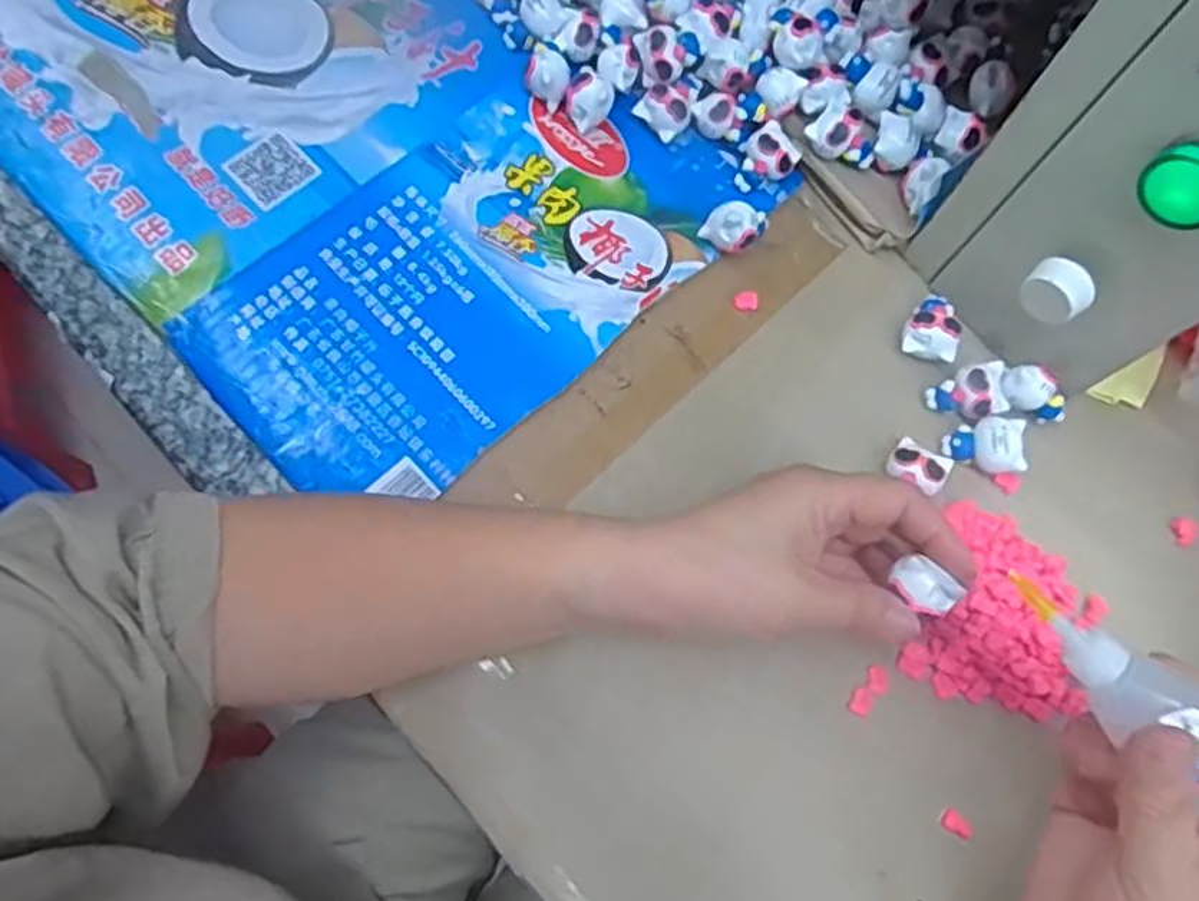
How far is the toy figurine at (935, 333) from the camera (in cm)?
40.3
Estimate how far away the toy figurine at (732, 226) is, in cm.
40.7
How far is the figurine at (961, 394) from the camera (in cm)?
39.2
